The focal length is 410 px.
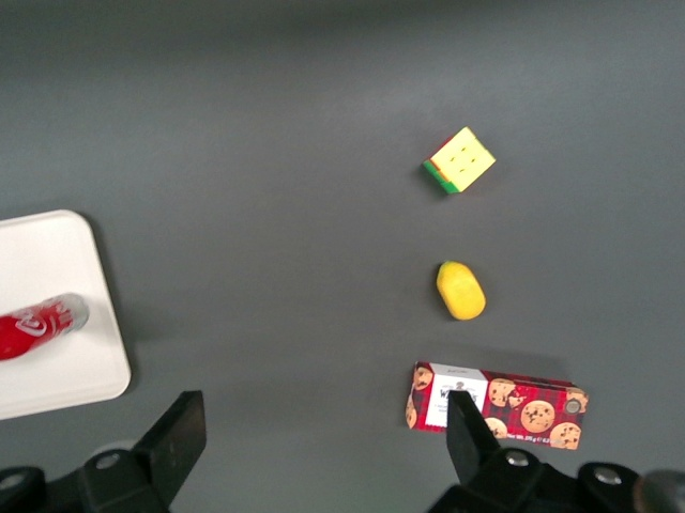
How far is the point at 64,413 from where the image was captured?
0.586m

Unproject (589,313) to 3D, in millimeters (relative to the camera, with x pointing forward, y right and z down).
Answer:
(584, 344, 81)

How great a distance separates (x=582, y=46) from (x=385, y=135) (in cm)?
28.2

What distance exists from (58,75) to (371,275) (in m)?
0.482

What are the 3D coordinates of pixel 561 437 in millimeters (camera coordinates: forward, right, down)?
(566, 296, 251)

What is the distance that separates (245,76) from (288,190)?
0.511 ft

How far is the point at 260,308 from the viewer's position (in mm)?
571

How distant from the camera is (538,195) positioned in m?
0.559

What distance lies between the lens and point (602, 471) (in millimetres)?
89

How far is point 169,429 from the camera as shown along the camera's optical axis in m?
0.113

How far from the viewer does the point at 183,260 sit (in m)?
0.560

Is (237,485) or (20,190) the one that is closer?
(20,190)

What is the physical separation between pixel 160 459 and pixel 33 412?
0.640 metres

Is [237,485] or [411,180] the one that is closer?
[411,180]

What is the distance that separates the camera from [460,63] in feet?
1.751

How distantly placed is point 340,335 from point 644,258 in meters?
0.441

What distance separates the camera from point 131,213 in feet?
1.801

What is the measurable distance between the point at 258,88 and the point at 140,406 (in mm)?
474

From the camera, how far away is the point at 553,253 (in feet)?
1.873

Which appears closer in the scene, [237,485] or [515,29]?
[515,29]

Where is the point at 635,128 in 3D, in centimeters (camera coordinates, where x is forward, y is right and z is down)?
(55.0, 38.7, -17.3)
